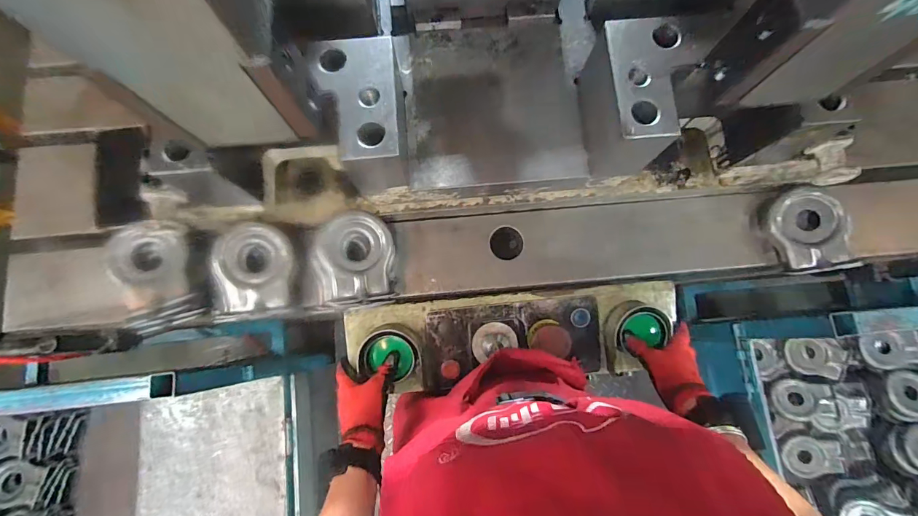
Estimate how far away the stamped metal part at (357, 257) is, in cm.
54.2
